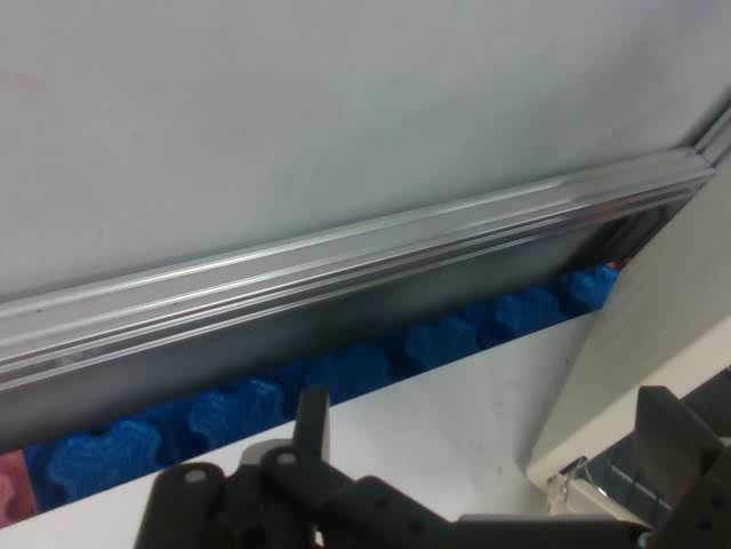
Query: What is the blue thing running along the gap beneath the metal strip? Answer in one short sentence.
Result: It is a strip of blue matting with a bumpy, puzzle-like edge.
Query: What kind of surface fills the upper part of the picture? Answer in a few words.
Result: A plain, pale grey flat surface
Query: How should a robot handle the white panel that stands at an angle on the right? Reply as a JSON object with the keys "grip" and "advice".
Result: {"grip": "pinch the exposed edge", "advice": "Move it slowly and gently, stopping if it resists, and avoid knocking it against the surfaces around it."}
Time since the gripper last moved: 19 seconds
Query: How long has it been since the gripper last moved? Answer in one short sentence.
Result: The gripper last moved 19 seconds ago.
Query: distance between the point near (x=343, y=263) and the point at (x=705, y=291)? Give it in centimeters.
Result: Just about 32.7 centimeters.
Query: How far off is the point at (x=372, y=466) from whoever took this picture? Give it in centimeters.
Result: 55.0 centimeters or so.
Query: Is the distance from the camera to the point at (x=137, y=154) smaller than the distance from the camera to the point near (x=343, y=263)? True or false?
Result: True.
